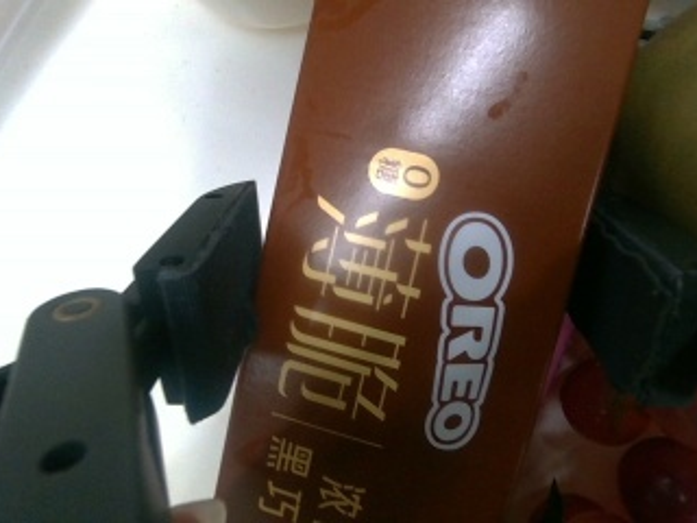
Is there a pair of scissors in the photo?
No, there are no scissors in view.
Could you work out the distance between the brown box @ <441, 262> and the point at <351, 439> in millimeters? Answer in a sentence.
The distance is about 39 mm.
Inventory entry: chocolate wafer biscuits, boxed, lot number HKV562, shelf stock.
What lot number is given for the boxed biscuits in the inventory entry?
Lot number HKV562
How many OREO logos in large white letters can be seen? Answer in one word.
One
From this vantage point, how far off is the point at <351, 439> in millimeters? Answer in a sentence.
It's 94 mm away.
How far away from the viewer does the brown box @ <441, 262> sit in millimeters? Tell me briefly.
Maybe 87 mm.
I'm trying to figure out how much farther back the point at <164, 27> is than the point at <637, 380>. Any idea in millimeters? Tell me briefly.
61 mm behind.
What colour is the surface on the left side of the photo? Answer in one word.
White
